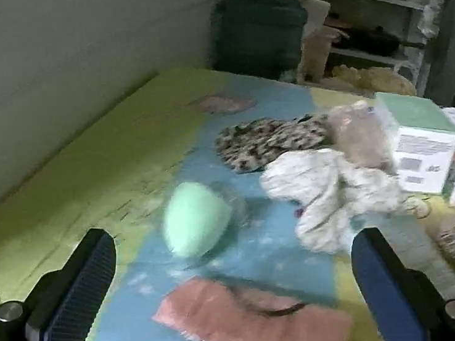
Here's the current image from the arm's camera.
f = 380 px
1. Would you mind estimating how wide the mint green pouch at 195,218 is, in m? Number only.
0.039
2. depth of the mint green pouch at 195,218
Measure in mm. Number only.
220
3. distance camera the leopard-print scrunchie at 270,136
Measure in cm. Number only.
31.8
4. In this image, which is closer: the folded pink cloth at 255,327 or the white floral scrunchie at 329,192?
folded pink cloth
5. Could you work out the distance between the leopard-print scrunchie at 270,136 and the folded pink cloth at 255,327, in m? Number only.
0.181
